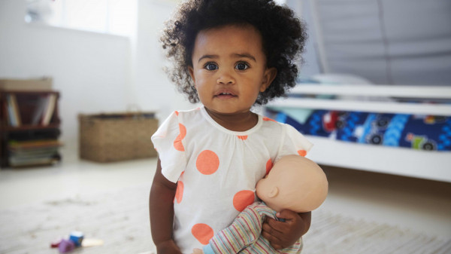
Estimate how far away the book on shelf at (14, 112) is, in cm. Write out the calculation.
Edge pixels: (9, 93), (16, 127)
Physical size ≈ 21.9 cm
Size in pixels = √((16 − 9)² + (127 − 93)²) = 35 px
Focal length ≈ 390 px
Depth = focal length × physical size ÷ size in pixels = 390 × 21.9 ÷ 35 = 244.0 cm
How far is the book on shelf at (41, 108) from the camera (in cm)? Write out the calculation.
Edge pixels: (44, 95), (34, 125)
Physical size ≈ 21.0 cm
Size in pixels = √((44 − 34)² + (125 − 95)²) = 32 px
Depth = focal length × physical size ÷ size in pixels = 390 × 21.0 ÷ 32 = 255.9 cm
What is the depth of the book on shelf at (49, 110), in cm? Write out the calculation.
Edge pixels: (52, 93), (44, 126)
Physical size ≈ 22.6 cm
Size in pixels = √((52 − 44)² + (126 − 93)²) = 34 px
Depth = focal length × physical size ÷ size in pixels = 390 × 22.6 ÷ 34 = 259.2 cm
